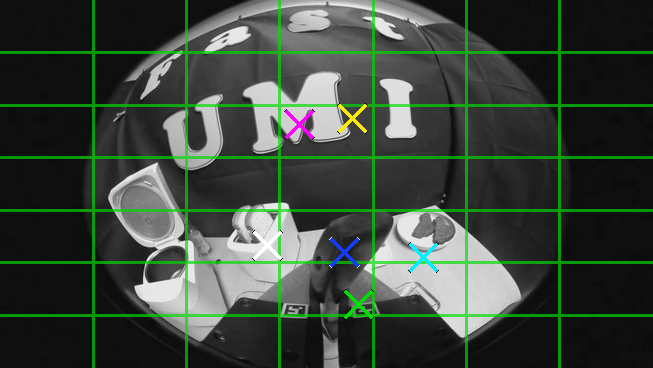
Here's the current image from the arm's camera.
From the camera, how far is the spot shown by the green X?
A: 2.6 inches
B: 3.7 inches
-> A
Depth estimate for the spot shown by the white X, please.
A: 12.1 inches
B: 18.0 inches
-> A
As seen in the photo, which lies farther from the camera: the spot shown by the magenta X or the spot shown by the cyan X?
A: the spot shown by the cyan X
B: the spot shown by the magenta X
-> B
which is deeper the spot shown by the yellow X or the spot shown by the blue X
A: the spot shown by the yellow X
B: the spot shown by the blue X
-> A
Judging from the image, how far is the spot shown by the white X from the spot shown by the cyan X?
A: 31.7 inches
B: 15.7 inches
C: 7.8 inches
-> B
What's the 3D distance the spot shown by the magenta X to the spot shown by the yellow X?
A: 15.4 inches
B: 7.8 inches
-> B
